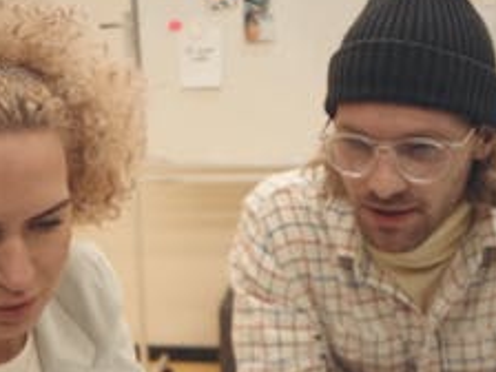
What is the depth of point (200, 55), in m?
2.73
